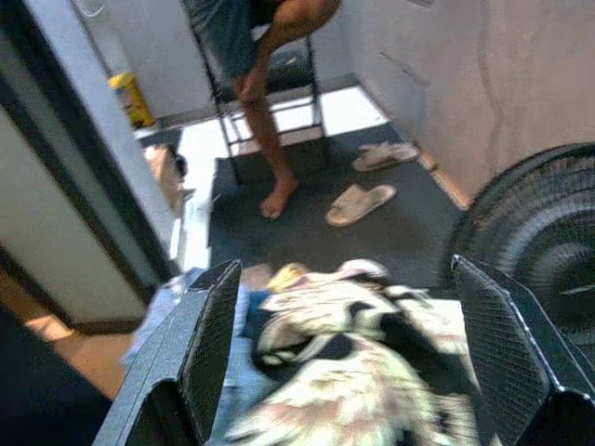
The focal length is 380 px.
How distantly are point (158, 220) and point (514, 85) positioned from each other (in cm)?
94.9

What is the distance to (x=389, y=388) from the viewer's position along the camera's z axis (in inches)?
8.12

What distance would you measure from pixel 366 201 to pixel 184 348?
1185 millimetres

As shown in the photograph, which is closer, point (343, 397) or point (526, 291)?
point (526, 291)

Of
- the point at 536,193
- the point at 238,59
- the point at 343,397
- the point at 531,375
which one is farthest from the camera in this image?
the point at 238,59

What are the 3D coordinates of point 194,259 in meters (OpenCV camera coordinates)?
(-0.334, 0.118, 1.193)

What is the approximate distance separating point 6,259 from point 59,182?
0.285 metres

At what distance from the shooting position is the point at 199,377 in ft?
0.250

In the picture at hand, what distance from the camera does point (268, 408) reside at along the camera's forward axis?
0.641 feet

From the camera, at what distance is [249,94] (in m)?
1.175

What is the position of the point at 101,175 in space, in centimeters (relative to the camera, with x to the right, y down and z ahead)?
(-46.3, -11.0, 87.8)

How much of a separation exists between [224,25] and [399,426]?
1117mm

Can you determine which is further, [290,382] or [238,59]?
[238,59]

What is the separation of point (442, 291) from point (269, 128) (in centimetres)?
102.2

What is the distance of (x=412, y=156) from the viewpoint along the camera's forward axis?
1.407m

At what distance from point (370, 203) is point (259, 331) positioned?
1022mm

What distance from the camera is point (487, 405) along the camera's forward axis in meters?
0.087

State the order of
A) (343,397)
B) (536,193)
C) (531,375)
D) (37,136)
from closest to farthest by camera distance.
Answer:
1. (531,375)
2. (343,397)
3. (536,193)
4. (37,136)

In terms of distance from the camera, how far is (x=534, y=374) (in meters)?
0.070

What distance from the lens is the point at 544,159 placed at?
0.410 m

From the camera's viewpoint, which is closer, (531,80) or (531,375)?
(531,375)

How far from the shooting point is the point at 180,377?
6.8 centimetres

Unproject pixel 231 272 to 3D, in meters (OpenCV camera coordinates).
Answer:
(-0.020, 0.014, 0.106)
